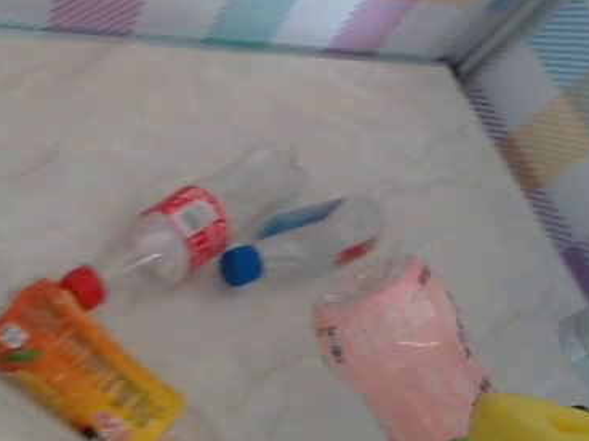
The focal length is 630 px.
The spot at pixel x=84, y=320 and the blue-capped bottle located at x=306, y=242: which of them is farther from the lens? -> The blue-capped bottle located at x=306, y=242
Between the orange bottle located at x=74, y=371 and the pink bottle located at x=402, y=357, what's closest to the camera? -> The pink bottle
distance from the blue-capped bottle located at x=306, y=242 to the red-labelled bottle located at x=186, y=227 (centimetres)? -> Approximately 11.9 centimetres
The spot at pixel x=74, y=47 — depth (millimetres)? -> Approximately 562 millimetres
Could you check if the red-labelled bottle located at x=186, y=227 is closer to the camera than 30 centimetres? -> No
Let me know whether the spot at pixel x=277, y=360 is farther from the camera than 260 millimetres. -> Yes
